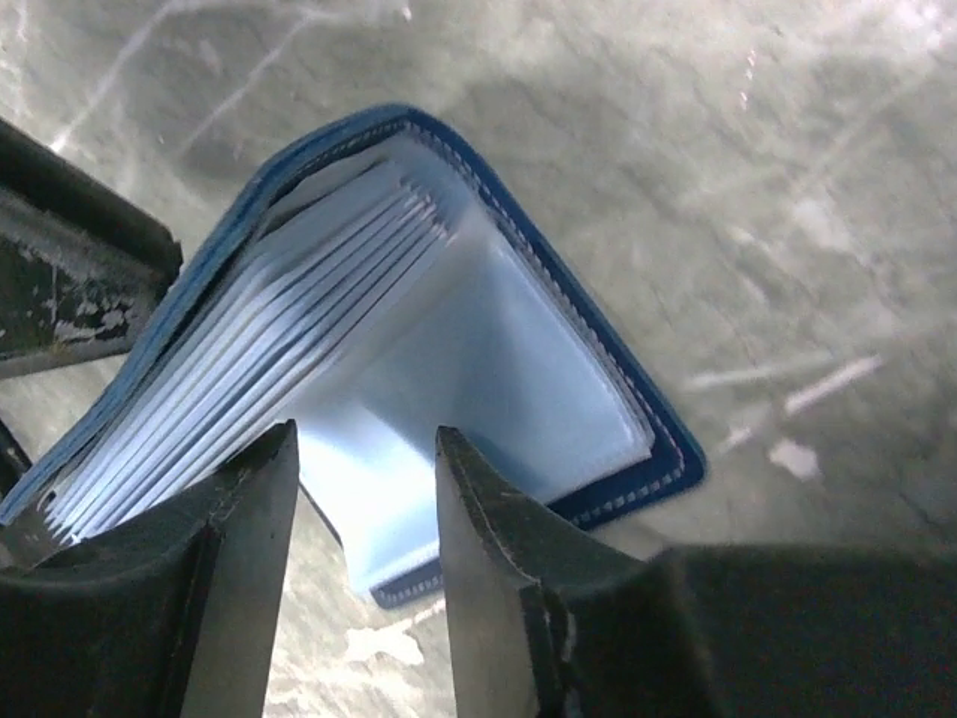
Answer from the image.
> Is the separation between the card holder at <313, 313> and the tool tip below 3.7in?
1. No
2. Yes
2. Yes
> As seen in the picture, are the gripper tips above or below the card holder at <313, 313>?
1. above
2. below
2. below
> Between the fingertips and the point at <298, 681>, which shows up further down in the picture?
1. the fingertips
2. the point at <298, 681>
2. the point at <298, 681>
